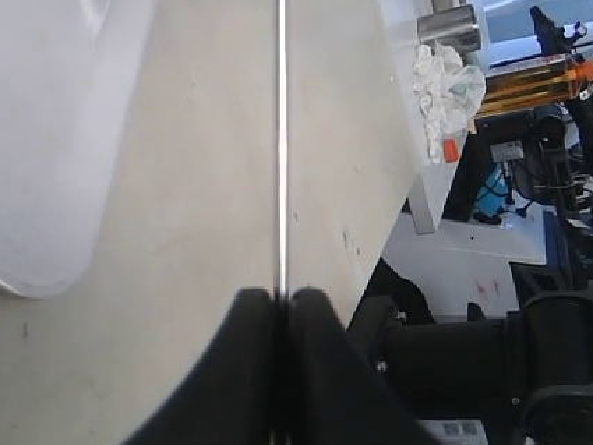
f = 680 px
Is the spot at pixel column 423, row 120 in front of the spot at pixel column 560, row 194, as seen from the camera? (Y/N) Y
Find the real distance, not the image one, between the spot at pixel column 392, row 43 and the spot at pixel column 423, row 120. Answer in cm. 13.3 cm
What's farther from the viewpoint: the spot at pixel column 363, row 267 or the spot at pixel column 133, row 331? The spot at pixel column 363, row 267
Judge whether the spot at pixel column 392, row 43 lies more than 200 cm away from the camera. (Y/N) N
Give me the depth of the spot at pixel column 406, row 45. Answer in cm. 93.6 cm
